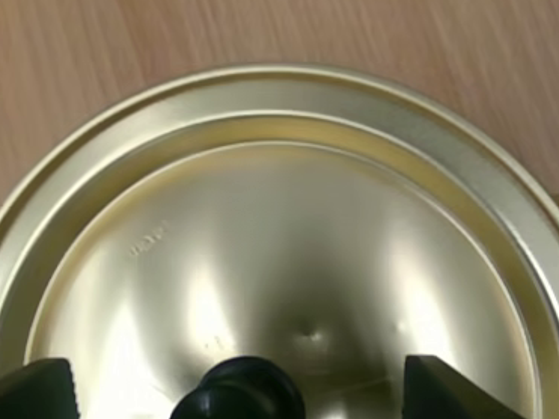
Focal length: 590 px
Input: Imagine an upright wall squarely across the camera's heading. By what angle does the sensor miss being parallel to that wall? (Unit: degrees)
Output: approximately 77 deg
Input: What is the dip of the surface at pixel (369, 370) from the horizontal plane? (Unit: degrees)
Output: approximately 5 deg
